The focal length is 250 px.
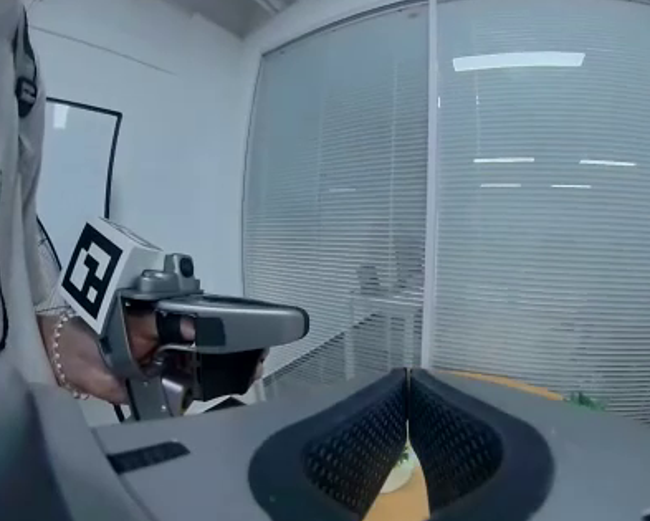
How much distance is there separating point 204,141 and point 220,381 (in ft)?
5.432

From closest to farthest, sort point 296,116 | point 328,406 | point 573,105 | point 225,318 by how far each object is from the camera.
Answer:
point 328,406 → point 225,318 → point 573,105 → point 296,116

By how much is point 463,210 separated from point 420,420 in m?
0.874

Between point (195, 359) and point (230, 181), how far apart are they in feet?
5.367

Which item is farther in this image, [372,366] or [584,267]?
[372,366]

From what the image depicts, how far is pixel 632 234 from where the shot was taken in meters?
0.418

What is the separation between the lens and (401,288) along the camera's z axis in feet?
3.226

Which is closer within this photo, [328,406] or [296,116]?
[328,406]

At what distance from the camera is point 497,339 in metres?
0.752

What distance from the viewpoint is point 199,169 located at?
4.904 ft

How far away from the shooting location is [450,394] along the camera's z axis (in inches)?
2.97

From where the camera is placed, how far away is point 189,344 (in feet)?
0.556

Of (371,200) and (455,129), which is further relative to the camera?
(371,200)

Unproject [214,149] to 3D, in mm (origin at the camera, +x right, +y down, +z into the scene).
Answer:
(-731, -676, 1528)

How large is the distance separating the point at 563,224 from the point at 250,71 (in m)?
1.964

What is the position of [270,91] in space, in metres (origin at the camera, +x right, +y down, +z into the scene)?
(-0.377, -0.981, 1.350)

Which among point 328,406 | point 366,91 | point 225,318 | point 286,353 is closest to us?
point 328,406

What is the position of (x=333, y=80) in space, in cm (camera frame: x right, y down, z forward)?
(-0.8, -88.5, 108.3)

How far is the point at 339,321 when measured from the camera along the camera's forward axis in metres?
1.191

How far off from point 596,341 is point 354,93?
57.04 inches

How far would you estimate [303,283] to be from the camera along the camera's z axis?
1.307 metres

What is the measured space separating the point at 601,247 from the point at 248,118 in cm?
190.7

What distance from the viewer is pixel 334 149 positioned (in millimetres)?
1112
